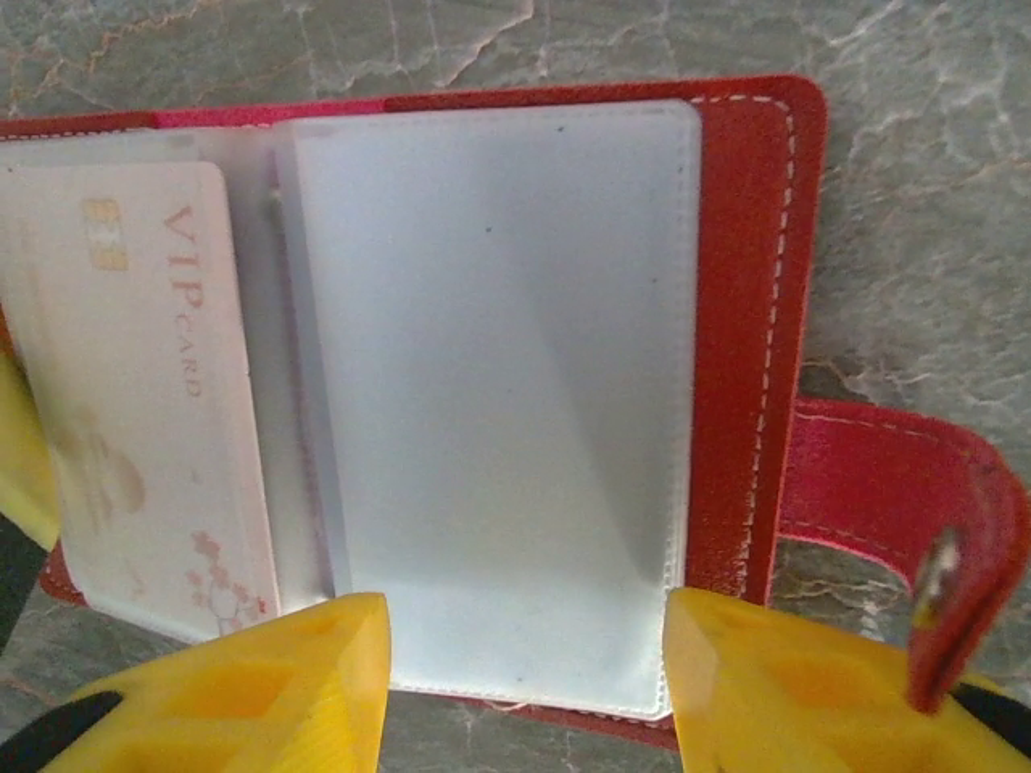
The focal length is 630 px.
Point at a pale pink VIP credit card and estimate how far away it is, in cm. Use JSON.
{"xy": [120, 297], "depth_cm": 10.4}
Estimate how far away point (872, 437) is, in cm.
8.5
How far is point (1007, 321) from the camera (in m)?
0.079
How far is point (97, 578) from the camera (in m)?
0.126
